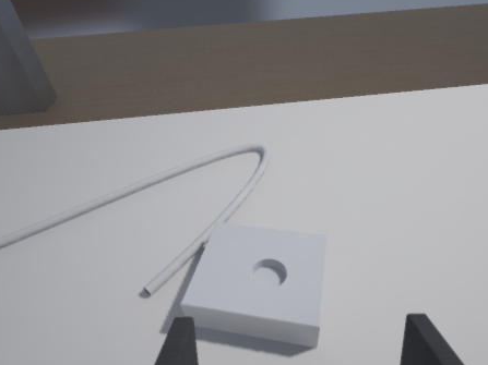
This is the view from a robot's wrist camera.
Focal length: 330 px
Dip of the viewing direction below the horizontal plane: 38 degrees
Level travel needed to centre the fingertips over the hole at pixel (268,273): 4.2 cm
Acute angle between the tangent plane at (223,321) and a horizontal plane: 90 degrees
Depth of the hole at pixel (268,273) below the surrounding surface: 0.6 cm
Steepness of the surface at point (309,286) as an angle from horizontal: 0 degrees
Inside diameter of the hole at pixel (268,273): 1.7 cm
